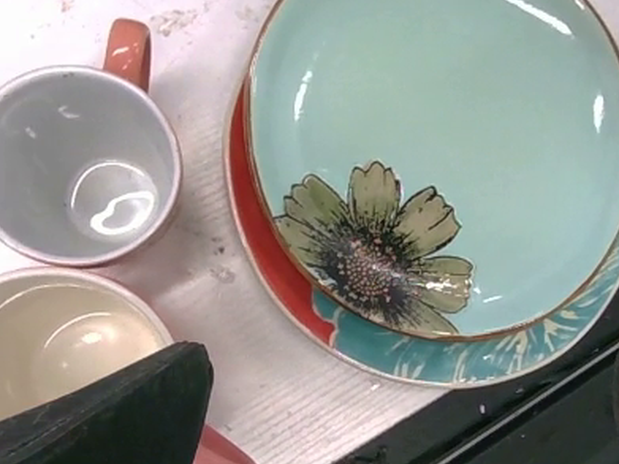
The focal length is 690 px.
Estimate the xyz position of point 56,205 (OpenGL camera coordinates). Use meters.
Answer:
(-0.105, 0.010, -0.315)

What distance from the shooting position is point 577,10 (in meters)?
0.336

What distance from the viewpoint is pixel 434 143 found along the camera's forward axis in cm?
34.0

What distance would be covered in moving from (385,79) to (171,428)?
24.2cm

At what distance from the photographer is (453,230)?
0.336m

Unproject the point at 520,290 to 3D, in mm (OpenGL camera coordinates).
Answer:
(106, -29, -331)

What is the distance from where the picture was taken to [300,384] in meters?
0.340

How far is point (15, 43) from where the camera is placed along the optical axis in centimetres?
34.3

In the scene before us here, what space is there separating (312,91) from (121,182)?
9.7cm

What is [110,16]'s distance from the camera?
1.144 feet

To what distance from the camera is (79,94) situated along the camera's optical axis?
26.4 centimetres

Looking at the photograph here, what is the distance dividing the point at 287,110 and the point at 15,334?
0.489 feet

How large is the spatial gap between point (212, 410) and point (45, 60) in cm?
17.9

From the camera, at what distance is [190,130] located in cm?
34.7

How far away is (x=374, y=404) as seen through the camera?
13.50 inches

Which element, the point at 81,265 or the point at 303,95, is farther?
the point at 303,95

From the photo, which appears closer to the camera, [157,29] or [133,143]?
[133,143]

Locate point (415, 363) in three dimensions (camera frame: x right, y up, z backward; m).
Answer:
(0.051, -0.063, -0.320)

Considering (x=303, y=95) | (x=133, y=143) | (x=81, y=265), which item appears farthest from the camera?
(x=303, y=95)

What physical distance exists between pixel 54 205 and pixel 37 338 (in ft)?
0.183

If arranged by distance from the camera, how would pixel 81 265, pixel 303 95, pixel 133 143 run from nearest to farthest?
pixel 81 265 < pixel 133 143 < pixel 303 95

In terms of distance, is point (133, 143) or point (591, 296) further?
point (591, 296)

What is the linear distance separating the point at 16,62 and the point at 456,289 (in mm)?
227
